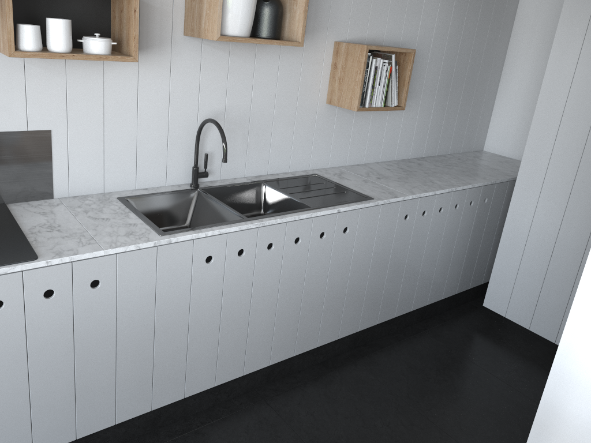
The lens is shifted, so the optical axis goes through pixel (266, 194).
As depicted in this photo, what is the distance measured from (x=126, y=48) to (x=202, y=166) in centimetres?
76

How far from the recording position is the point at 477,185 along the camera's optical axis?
3.08 meters

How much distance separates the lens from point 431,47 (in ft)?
10.9

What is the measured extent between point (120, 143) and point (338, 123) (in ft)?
4.36

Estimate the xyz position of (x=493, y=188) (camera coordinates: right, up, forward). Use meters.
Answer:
(1.43, 0.03, 3.21)

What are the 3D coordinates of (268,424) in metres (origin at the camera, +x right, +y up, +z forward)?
(0.01, -1.02, 2.26)

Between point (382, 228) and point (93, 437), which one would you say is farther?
point (382, 228)

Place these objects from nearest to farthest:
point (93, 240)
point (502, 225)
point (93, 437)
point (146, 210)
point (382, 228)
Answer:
point (93, 240) < point (93, 437) < point (146, 210) < point (382, 228) < point (502, 225)

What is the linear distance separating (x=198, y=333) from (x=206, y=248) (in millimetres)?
390

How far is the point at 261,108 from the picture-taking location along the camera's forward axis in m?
2.67

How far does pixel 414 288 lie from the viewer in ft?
9.95

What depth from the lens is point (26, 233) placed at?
1826 millimetres

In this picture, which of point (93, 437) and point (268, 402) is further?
point (268, 402)

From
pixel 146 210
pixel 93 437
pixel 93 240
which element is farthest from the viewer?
pixel 146 210

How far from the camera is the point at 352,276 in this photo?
264 cm

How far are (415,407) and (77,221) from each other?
5.87 ft

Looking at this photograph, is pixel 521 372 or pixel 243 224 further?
pixel 521 372

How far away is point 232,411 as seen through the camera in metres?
2.32

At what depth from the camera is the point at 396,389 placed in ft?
8.44

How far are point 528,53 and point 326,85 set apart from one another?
1.82 metres

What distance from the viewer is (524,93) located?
376 cm

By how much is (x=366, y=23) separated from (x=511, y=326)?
6.93 ft

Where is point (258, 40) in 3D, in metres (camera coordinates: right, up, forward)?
(-0.03, 0.66, 2.19)
